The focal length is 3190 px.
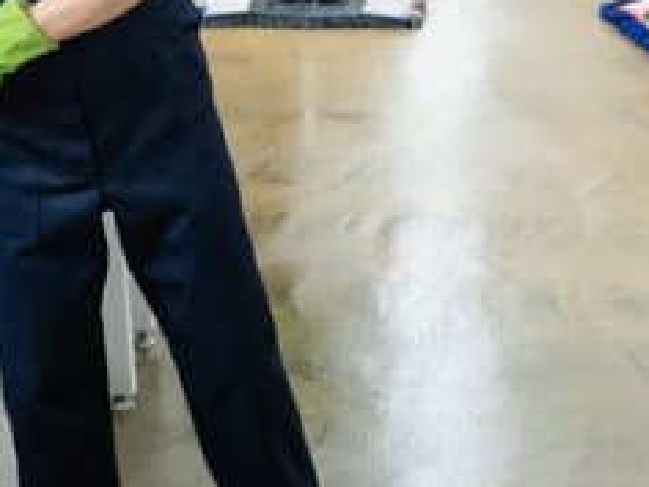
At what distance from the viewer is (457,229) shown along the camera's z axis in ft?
17.6

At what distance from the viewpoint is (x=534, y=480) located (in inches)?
183

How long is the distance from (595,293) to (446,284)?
242mm

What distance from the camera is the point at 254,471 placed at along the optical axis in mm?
4169

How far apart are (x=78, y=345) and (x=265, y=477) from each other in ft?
1.04

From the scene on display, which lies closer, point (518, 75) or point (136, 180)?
point (136, 180)

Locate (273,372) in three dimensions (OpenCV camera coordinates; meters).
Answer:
(-0.07, 0.17, 4.12)

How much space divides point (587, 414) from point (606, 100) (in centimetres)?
111

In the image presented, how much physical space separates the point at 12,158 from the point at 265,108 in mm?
1936

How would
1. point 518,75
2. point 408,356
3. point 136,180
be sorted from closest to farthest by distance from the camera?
1. point 136,180
2. point 408,356
3. point 518,75

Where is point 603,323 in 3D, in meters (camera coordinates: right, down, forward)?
(0.44, 0.13, 5.05)

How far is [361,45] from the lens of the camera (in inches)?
239

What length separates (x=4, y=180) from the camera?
393 cm

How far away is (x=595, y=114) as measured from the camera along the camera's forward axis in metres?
5.74

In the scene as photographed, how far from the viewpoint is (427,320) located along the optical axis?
510 centimetres

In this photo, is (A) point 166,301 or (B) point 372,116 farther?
(B) point 372,116

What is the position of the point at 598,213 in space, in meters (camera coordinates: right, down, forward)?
(0.46, -0.05, 5.39)

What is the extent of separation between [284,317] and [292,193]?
1.44 ft

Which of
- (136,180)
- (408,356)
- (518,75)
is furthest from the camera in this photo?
(518,75)

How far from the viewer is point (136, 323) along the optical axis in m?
5.07

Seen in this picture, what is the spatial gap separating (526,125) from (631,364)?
878mm

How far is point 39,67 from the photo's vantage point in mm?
3814
